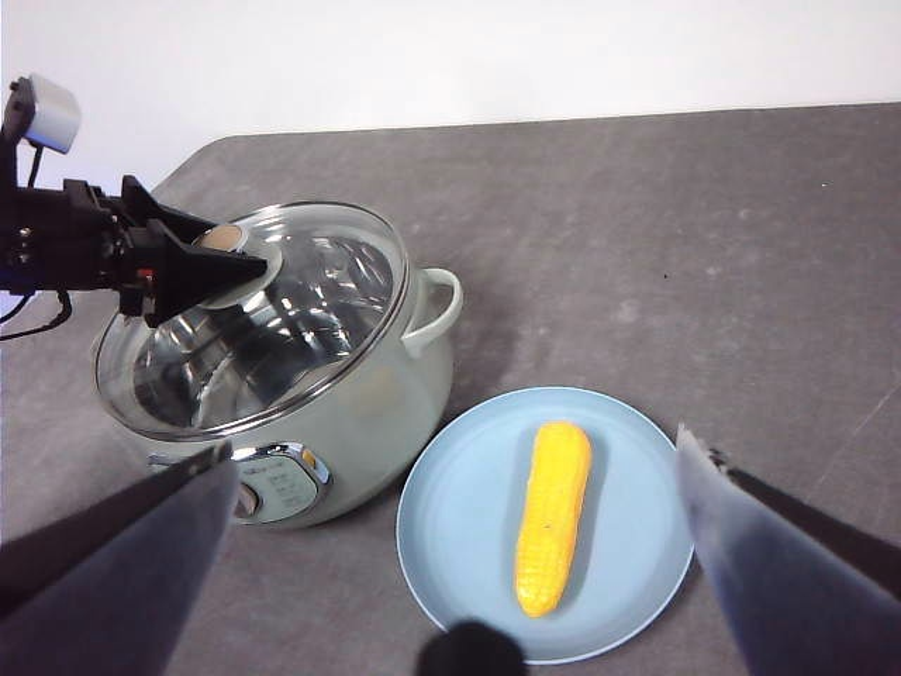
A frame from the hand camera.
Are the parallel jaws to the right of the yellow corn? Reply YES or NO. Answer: NO
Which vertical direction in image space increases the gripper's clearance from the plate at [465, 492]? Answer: up
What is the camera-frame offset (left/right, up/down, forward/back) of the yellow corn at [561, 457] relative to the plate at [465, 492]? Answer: right: 6.4 cm, up: 3.3 cm, back: 3.7 cm
